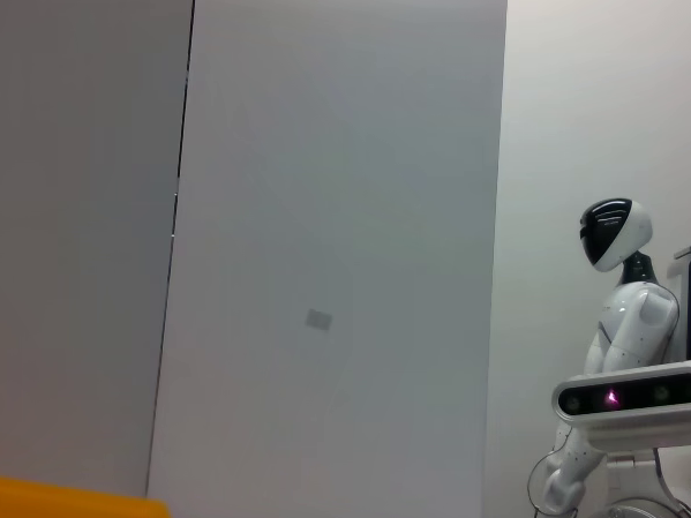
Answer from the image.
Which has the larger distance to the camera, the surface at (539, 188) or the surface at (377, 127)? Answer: the surface at (539, 188)
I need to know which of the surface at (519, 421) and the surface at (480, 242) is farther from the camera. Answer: the surface at (519, 421)
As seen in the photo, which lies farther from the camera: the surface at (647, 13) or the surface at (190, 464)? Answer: the surface at (647, 13)
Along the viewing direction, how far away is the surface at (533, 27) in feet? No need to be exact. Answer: 10 feet
